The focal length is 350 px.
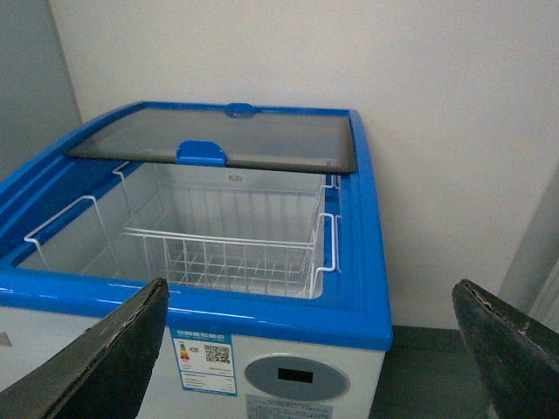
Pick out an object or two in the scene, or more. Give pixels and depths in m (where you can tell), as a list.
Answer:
- basket [226, 253]
- fridge [359, 262]: 0.382 m

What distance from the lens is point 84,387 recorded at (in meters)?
0.064

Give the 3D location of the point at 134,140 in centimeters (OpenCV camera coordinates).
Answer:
(-26.0, -13.0, 61.7)

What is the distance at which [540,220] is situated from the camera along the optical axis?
2.720 ft

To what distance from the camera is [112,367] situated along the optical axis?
73 millimetres

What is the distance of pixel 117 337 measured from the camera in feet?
0.243

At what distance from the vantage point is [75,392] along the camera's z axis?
62 mm

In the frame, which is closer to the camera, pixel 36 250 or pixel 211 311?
pixel 211 311

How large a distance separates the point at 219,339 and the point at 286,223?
53.6cm

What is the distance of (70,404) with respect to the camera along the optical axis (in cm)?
6.1

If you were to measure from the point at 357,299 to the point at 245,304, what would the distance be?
0.113m

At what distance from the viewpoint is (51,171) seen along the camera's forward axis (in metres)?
0.548

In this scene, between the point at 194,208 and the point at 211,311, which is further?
the point at 194,208

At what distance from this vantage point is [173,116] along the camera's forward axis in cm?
75.0

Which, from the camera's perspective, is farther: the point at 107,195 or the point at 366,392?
the point at 107,195

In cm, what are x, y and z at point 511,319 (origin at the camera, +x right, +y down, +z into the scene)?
(5.3, 2.4, 7.9)
